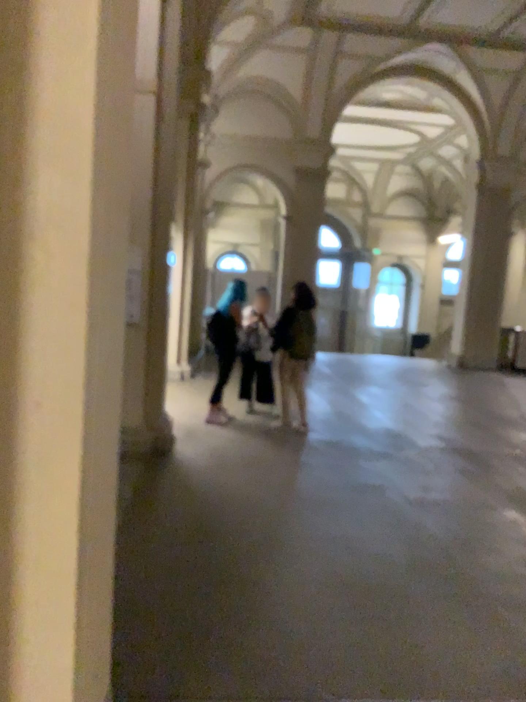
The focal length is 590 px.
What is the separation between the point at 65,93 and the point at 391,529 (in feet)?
11.4

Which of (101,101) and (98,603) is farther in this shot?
(98,603)

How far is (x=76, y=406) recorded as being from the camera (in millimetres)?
1285

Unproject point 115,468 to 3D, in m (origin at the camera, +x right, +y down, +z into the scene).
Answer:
(-0.45, 0.36, 1.80)

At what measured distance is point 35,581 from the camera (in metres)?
1.33

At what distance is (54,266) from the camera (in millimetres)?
1261

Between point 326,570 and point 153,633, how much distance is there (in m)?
1.09

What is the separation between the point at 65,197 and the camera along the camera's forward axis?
1.25m

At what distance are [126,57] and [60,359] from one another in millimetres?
797

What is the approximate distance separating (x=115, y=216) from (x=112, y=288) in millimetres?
187

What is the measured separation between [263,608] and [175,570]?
57 cm

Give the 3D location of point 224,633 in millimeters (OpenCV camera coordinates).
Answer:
(-176, 1267, 2648)

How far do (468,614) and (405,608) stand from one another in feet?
1.03

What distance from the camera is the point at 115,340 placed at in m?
1.69

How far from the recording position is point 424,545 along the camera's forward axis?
12.3 ft

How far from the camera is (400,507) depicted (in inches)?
172

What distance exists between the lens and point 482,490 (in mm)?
4844

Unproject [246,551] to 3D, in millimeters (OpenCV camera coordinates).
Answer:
(-103, 1185, 3486)

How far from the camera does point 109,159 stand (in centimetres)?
141
